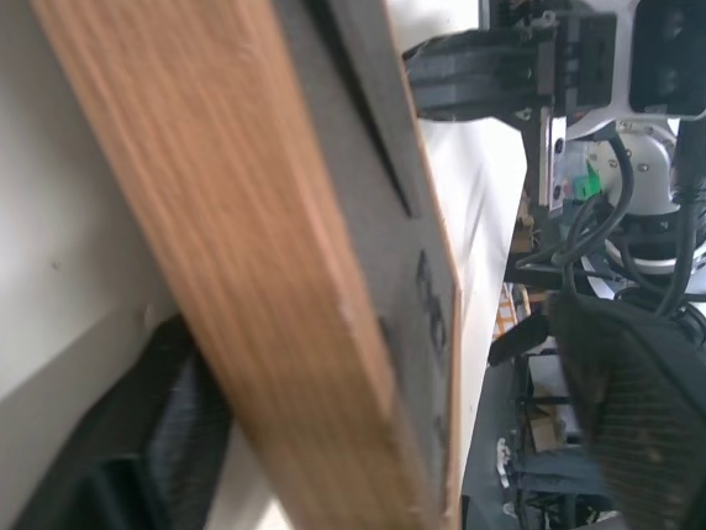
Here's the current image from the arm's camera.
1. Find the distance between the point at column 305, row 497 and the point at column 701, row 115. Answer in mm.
168 millimetres
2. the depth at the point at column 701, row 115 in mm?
155 millimetres
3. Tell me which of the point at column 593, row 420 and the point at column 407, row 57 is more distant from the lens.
the point at column 407, row 57
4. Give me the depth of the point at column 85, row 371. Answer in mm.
69 millimetres
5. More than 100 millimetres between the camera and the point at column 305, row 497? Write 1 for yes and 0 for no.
0
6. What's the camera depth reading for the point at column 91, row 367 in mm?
70 millimetres
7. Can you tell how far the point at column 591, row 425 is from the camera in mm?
81 millimetres
